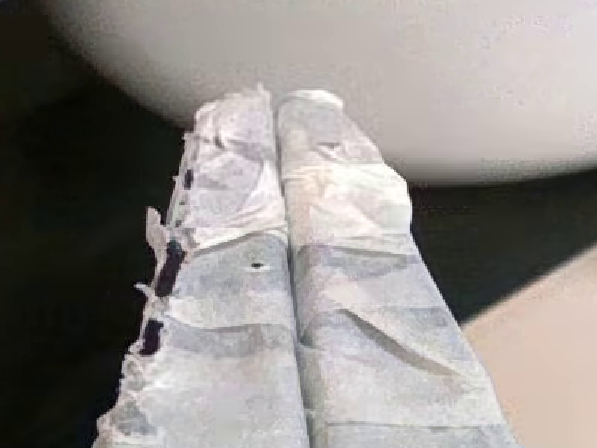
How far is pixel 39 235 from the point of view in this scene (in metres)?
0.310

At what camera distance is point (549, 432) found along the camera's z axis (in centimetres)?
28.2

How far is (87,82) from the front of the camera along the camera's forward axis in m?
0.340

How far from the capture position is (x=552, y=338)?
297 millimetres

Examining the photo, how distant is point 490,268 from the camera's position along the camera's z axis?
306 millimetres

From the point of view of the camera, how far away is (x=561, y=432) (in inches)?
11.11

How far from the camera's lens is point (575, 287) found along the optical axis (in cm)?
30.7

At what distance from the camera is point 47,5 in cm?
36.2

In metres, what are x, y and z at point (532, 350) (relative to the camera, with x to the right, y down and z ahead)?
(0.067, 0.037, 0.294)

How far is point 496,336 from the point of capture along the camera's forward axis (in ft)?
0.967

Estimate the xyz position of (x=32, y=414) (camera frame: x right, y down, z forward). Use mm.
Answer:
(-78, 55, 277)

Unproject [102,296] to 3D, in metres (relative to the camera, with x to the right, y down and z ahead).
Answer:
(-0.061, 0.022, 0.296)
